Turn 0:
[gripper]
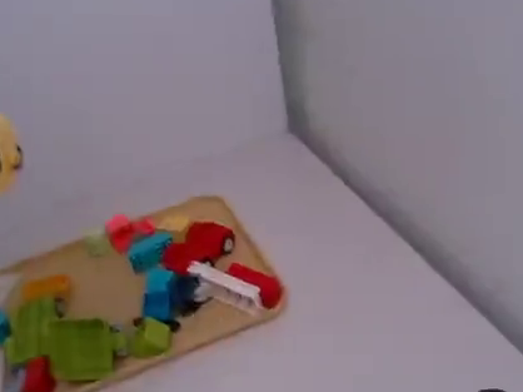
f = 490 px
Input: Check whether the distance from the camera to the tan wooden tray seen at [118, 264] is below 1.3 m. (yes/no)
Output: Yes.
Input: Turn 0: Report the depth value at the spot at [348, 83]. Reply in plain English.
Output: The distance from the camera to the spot at [348, 83] is 0.698 m.
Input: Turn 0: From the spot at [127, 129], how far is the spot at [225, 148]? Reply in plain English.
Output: The spot at [127, 129] and the spot at [225, 148] are 0.178 m apart.
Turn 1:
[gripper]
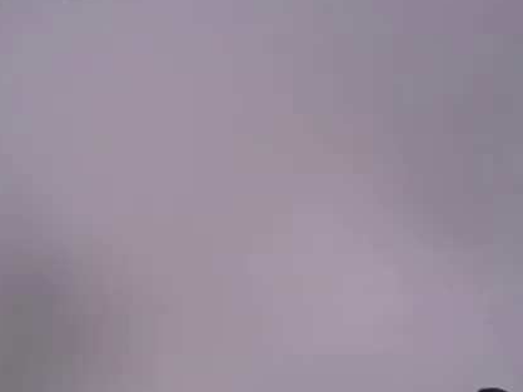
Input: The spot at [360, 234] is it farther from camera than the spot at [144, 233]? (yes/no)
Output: No.
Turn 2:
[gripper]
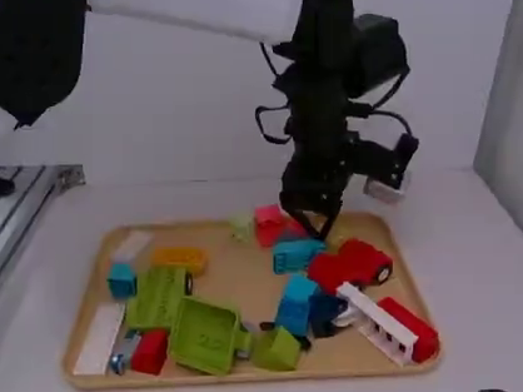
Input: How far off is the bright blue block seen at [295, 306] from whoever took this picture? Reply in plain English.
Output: The distance from the camera to the bright blue block seen at [295, 306] is 0.508 m.
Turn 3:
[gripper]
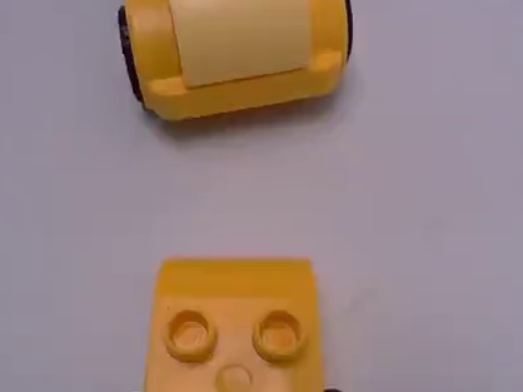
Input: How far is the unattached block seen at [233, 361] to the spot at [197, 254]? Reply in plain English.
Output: In the real scene, the unattached block seen at [233, 361] and the spot at [197, 254] are separated by 0.042 m, point to point.
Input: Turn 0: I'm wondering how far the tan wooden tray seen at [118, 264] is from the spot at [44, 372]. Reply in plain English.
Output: The distance of the spot at [44, 372] from the tan wooden tray seen at [118, 264] is about 0.190 m.
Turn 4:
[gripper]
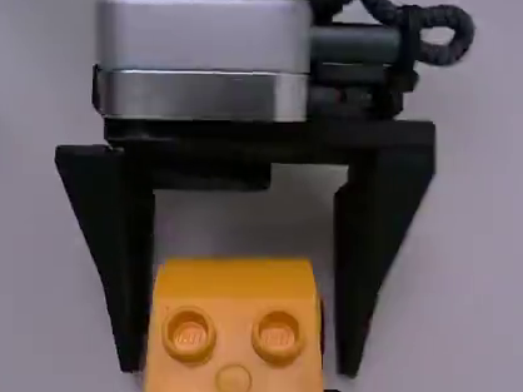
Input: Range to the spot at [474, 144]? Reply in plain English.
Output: The depth of the spot at [474, 144] is 0.260 m.
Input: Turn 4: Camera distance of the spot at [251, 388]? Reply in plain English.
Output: The spot at [251, 388] has a depth from the camera of 0.079 m.
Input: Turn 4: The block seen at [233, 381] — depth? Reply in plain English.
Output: The distance from the camera to the block seen at [233, 381] is 0.080 m.
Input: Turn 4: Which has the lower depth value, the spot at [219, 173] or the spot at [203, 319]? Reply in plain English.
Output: Of the spot at [203, 319] and the spot at [219, 173], the one nearer the lens is the spot at [203, 319].
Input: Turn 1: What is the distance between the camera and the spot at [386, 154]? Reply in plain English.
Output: In camera coordinates, the spot at [386, 154] has a depth of 0.309 m.
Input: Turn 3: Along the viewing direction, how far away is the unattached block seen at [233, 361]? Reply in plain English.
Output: The unattached block seen at [233, 361] is at a depth of 0.086 m.
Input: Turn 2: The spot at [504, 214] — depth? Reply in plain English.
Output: The z-distance from the camera to the spot at [504, 214] is 0.697 m.
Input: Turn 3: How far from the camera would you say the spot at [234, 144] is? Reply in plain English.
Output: The spot at [234, 144] lies at roughly 0.143 m from the camera.
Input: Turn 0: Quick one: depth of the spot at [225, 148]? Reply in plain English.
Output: The z-distance from the camera to the spot at [225, 148] is 0.883 m.
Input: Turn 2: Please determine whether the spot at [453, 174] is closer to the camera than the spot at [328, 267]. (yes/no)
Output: No.
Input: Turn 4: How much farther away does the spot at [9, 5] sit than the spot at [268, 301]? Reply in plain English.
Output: Seen from the camera, the spot at [9, 5] lies further off than the spot at [268, 301] by about 0.241 m.
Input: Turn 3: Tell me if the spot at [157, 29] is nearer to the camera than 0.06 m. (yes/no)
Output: No.
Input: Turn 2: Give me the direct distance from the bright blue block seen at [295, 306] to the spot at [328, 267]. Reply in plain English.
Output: The distance of the bright blue block seen at [295, 306] from the spot at [328, 267] is about 0.072 m.
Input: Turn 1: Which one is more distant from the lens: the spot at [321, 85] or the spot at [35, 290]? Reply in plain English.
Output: Of the spot at [321, 85] and the spot at [35, 290], the one farther from the camera is the spot at [35, 290].
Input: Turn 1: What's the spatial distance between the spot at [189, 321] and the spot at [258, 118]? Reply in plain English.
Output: Measured point to point, the spot at [189, 321] and the spot at [258, 118] are 0.160 m apart.
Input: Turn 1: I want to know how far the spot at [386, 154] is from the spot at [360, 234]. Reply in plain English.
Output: The direct distance between the spot at [386, 154] and the spot at [360, 234] works out to 0.052 m.
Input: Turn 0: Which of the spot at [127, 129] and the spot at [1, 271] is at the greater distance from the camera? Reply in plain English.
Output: Ranking the spot at [127, 129] and the spot at [1, 271] by depth, the farther comes out as the spot at [127, 129].
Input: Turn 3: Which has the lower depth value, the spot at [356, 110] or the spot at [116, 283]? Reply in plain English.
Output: Comparing the spot at [356, 110] and the spot at [116, 283], the smaller distance from the camera belongs to the spot at [116, 283].
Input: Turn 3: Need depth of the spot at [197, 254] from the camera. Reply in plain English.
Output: The spot at [197, 254] has a depth from the camera of 0.123 m.
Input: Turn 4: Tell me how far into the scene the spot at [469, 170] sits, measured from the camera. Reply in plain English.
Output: The estimated depth of the spot at [469, 170] from the camera is 0.249 m.
